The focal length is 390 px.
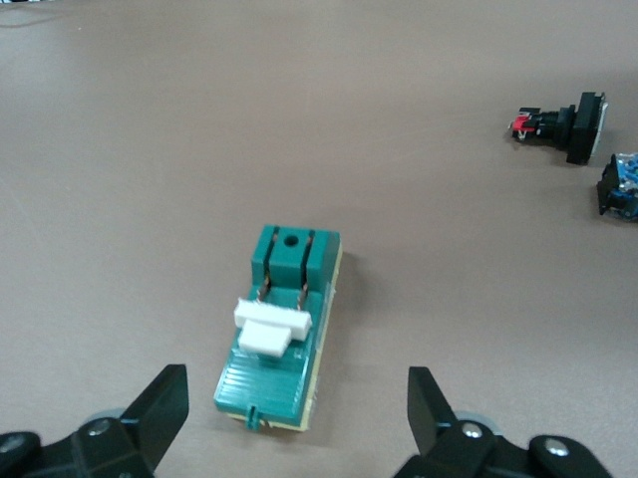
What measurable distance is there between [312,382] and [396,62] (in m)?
0.364

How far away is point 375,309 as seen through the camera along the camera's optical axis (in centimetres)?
24.4

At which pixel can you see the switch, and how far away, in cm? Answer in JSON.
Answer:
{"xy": [283, 329], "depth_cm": 19.3}

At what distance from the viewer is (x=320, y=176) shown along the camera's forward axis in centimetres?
32.5

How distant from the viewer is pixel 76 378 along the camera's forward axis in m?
0.235

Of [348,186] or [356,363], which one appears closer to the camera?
[356,363]

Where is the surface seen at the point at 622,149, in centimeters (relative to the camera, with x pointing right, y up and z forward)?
(24.1, 7.5, 30.7)

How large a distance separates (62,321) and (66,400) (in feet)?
0.195

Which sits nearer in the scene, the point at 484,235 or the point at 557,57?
the point at 484,235

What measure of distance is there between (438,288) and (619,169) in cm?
14.7

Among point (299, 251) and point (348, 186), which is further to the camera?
point (348, 186)

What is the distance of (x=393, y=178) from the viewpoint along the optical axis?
31.4cm

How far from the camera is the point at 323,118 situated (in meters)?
0.376

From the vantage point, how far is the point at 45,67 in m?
0.511

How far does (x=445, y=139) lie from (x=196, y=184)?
0.220 metres

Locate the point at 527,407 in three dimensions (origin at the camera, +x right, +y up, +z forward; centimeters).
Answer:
(10.7, -8.6, 19.9)

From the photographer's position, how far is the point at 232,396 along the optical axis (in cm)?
19.0

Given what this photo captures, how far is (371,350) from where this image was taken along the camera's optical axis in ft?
0.744
